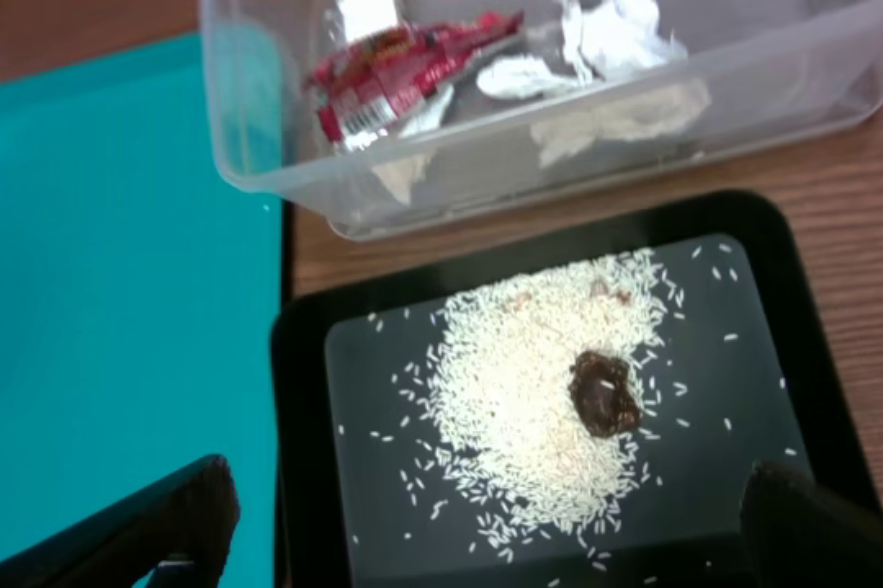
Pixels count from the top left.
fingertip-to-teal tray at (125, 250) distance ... 39.4 cm
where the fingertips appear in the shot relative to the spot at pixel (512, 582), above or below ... above
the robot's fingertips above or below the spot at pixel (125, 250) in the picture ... below
